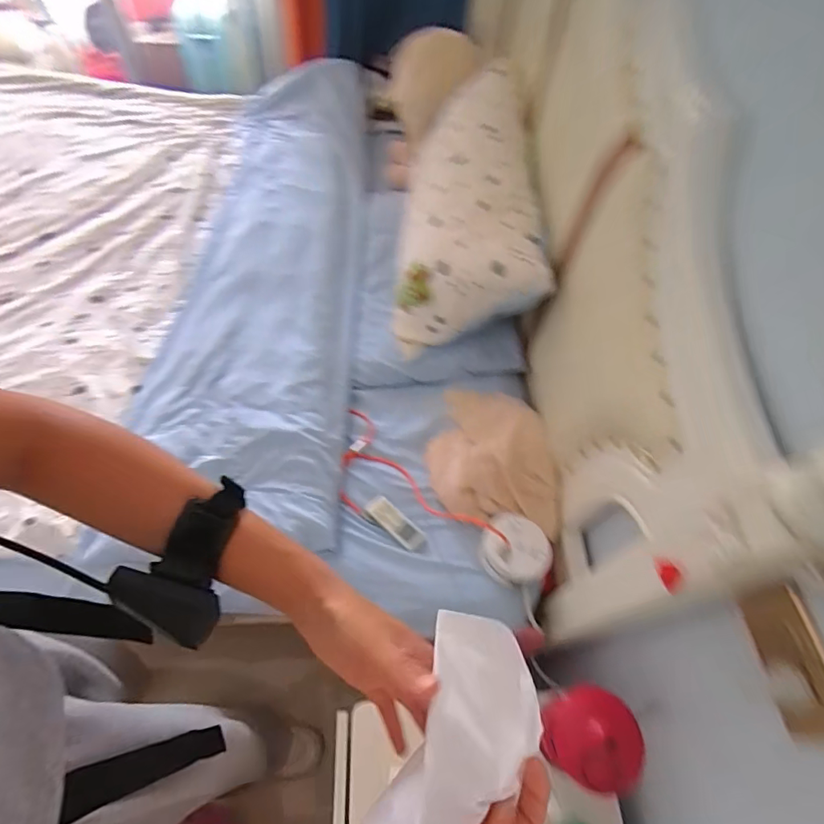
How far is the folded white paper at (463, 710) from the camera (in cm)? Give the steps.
Opposite edges: (496, 620), (421, 823)
Physical size: about 12.3 cm
Apparent size = sqrt((496 - 421)^2 + (823 - 620)^2) = 216 px
Focal length: about 460 px
Distance = focal length * physical size / apparent size = 460 * 12.3 / 216 = 26.2 cm
